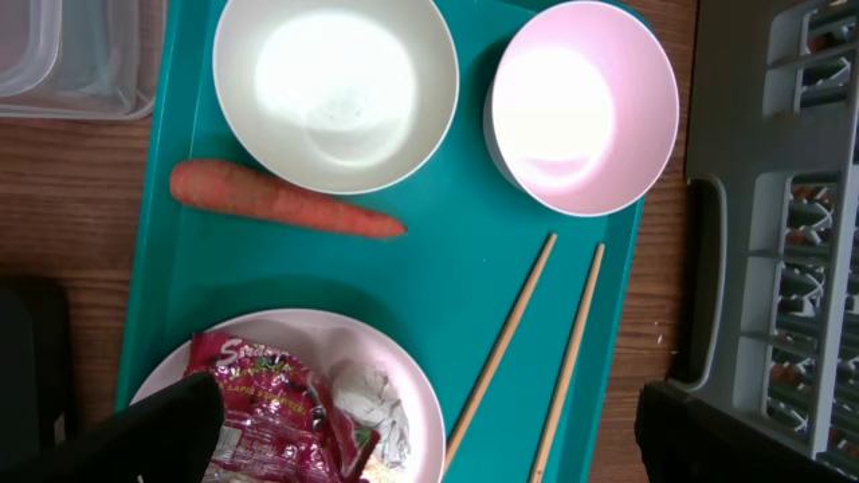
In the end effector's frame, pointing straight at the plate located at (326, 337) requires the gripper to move down.
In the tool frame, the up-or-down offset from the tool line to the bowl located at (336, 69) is 0.052 m up.
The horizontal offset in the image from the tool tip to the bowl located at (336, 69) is 0.054 m to the left.
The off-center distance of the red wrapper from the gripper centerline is 0.079 m to the left.
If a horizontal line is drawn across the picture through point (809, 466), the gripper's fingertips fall above it.
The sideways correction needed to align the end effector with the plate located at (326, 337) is 0.061 m to the left.
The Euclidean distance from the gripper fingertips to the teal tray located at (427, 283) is 0.187 m.
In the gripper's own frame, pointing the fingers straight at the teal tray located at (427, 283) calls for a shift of 0.002 m to the left and 0.076 m down.
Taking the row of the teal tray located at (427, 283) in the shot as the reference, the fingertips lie below it.
